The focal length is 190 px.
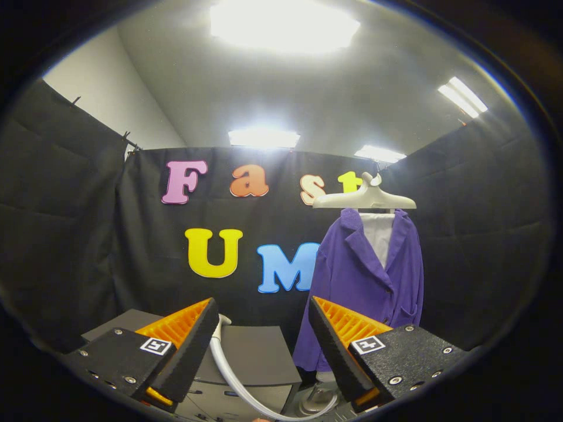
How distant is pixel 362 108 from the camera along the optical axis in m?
2.253

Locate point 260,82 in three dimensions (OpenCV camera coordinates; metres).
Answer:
(-0.194, -1.709, 1.731)

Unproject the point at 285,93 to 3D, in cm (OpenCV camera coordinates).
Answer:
(9.9, -169.7, 199.3)

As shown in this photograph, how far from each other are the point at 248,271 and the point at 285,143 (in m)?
2.795

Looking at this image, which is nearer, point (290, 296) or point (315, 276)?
point (315, 276)

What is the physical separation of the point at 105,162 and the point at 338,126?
3083 millimetres

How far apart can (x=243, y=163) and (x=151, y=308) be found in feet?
3.698

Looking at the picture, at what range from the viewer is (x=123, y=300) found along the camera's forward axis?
65.9 cm

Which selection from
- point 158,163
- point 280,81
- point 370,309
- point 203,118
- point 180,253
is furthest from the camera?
point 203,118

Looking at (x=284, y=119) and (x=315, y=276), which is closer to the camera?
(x=315, y=276)

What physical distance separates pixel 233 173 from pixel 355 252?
34.66 inches

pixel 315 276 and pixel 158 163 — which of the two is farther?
pixel 158 163

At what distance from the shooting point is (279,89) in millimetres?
1900

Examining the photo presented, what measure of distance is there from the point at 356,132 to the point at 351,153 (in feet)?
2.517

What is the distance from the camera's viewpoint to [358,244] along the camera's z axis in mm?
483

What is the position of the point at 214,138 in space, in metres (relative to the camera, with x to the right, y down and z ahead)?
(-1.072, -1.396, 2.850)

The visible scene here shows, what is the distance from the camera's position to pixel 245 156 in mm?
1169

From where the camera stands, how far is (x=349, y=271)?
1.565 feet

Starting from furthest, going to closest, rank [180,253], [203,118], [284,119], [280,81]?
[284,119]
[203,118]
[280,81]
[180,253]

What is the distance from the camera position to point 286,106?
7.493 feet

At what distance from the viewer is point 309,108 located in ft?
7.630

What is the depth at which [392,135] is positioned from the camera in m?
2.845

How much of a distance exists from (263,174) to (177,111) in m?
1.886
